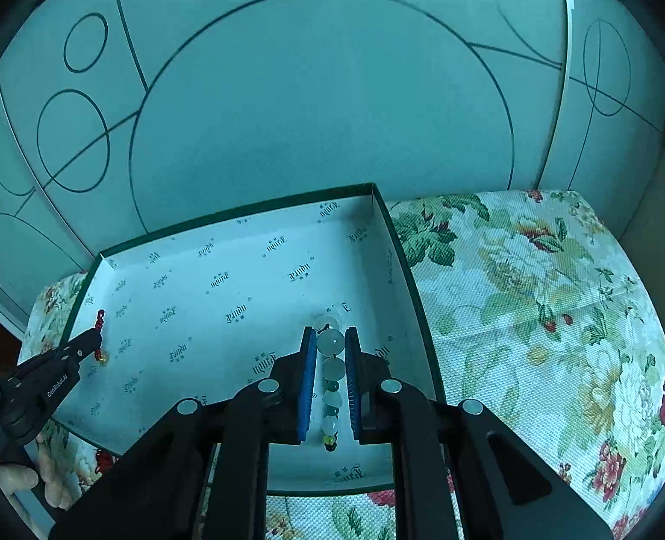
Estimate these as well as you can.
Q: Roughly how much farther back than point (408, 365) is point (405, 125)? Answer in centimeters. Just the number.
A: 8.3
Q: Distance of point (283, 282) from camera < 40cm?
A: yes
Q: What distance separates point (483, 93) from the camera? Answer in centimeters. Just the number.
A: 19.7
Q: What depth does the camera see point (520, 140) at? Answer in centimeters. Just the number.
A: 23.6
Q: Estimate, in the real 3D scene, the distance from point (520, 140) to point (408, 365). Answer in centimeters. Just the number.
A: 30.2
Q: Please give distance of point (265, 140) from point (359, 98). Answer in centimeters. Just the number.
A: 9.9
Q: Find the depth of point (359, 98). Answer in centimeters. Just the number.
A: 20.7
